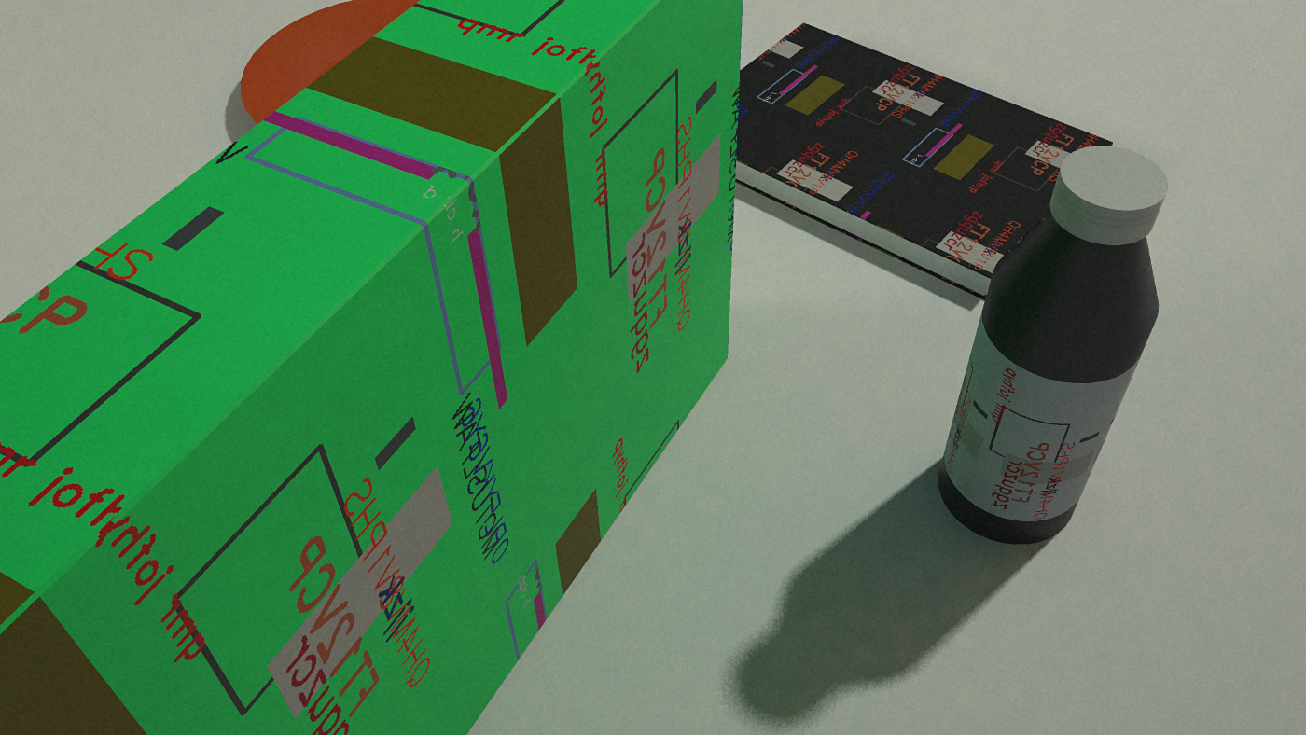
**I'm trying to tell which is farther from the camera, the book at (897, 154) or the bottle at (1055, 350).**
The book

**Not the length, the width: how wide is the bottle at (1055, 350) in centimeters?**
~5.0 centimeters

